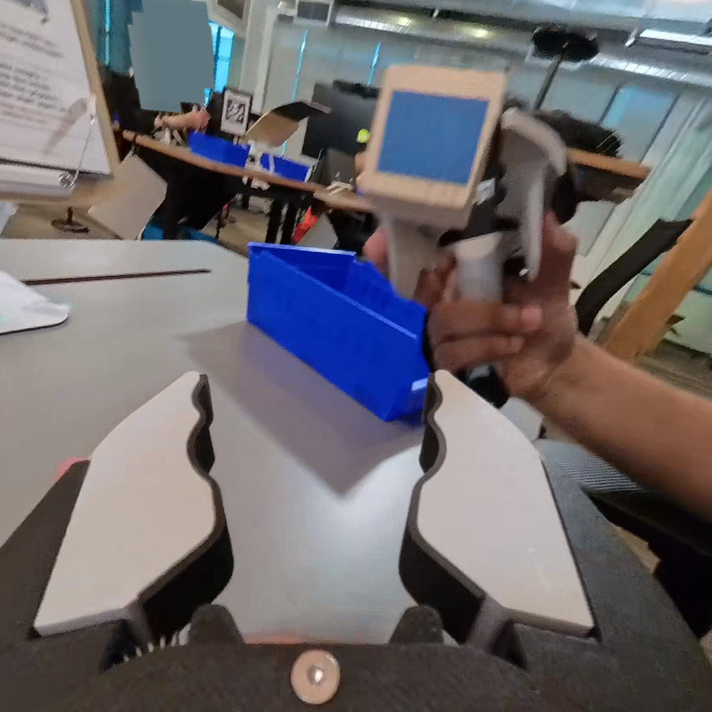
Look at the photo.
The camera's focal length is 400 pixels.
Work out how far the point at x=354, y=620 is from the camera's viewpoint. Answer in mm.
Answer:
It's roughly 215 millimeters from the lens.
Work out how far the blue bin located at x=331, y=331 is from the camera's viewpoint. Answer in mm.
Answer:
It's roughly 455 millimeters from the lens.
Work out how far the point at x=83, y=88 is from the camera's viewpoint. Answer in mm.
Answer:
It's roughly 384 millimeters from the lens.
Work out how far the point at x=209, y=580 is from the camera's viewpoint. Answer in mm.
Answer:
It's roughly 65 millimeters from the lens.
